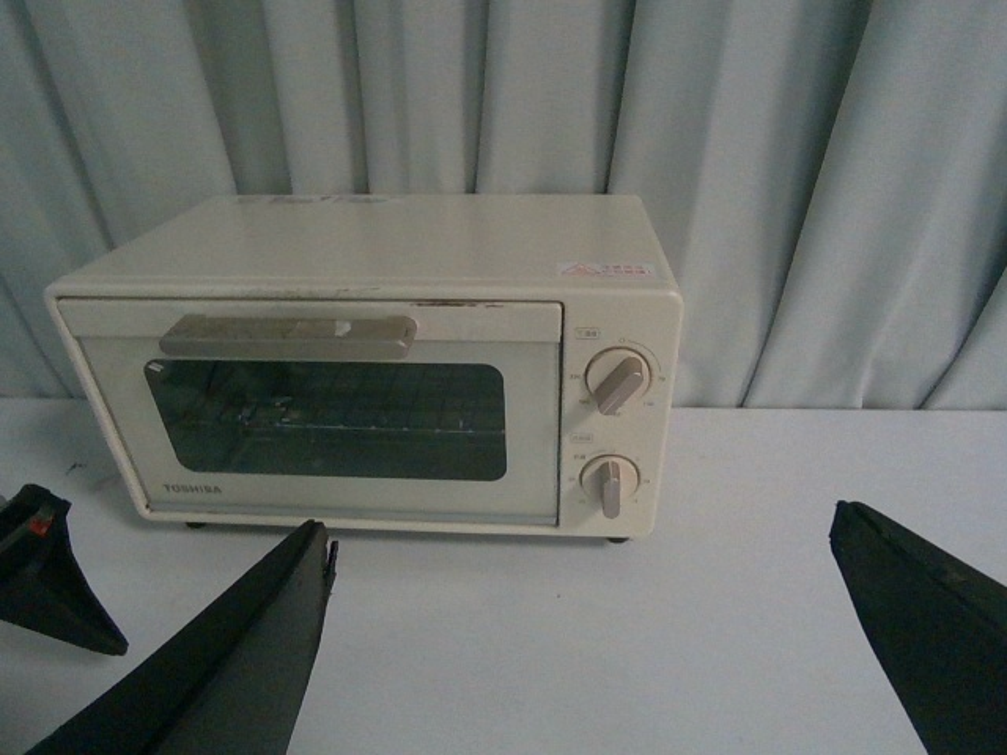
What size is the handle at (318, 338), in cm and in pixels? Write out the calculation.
True span ≈ 13.5 cm
Endpoints: (162, 337), (413, 339)
Span in the image = √((413 − 162)² + (339 − 337)²) = 251 px
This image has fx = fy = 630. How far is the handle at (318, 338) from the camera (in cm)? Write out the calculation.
Depth = focal length × true span ÷ span in the image = 630 × 13.5 ÷ 251 = 33.9 cm
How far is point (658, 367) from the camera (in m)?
0.348
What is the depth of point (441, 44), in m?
0.433
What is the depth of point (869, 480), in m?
0.513
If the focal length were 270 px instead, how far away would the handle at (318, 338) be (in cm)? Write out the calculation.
Depth = focal length × true span ÷ span in the image = 270 × 13.5 ÷ 251 = 14.5 cm
